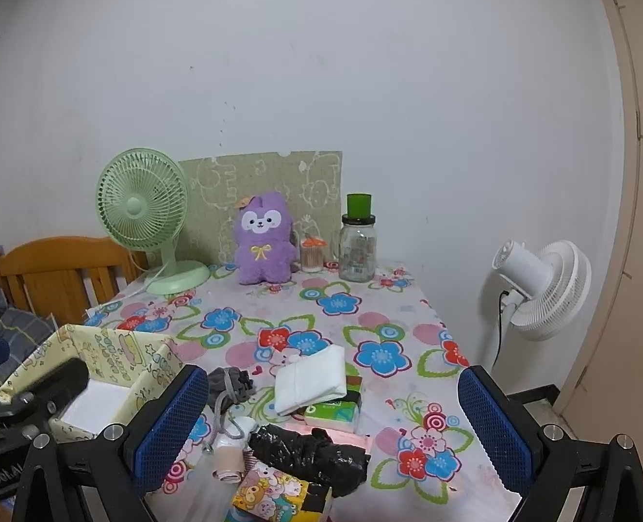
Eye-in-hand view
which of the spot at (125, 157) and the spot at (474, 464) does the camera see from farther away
spot at (125, 157)

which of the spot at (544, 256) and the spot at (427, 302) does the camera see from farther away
spot at (544, 256)

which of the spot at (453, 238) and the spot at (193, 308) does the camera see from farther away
spot at (453, 238)

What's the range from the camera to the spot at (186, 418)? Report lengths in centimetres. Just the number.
8.4

